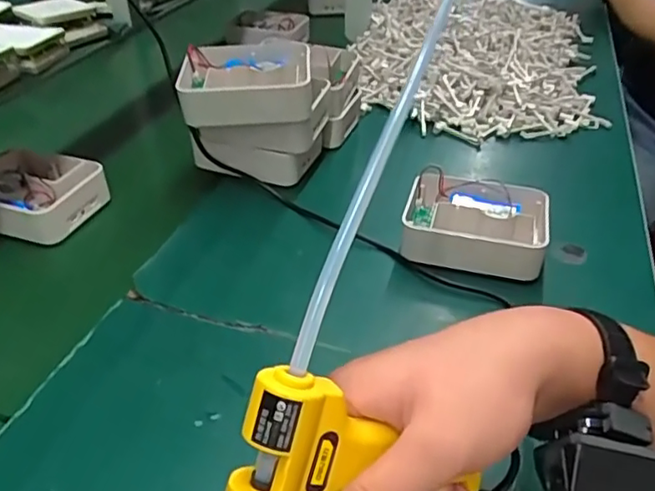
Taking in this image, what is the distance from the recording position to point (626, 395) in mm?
277

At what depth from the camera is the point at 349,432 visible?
254mm

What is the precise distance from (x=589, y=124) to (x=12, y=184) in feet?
2.239

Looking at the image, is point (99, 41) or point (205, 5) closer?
point (99, 41)

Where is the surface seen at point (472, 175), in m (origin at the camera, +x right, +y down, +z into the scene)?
(0.165, -0.079, 0.663)

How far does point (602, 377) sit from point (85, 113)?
1094mm

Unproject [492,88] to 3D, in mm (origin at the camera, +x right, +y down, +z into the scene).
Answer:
(222, -212, 783)

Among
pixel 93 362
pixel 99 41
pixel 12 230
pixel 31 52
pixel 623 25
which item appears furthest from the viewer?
pixel 623 25

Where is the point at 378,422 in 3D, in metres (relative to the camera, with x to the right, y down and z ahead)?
(0.023, 0.080, 0.265)

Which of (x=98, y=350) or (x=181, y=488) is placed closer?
(x=181, y=488)

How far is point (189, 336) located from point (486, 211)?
283mm

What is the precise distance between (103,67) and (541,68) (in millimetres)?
762

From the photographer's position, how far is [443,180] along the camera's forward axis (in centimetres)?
56.9

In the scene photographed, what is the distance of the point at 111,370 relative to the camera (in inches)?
17.18

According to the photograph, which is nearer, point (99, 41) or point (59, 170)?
point (59, 170)

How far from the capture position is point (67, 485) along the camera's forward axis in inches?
14.40

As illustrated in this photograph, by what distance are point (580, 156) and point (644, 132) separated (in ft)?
1.527

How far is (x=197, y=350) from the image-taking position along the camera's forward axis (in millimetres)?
455

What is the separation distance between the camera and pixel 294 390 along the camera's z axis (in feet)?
0.777

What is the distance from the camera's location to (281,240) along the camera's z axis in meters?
0.575

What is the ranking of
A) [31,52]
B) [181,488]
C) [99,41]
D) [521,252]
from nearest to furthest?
[181,488], [521,252], [31,52], [99,41]

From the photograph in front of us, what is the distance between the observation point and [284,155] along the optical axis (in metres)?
0.610

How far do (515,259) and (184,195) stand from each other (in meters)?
0.916
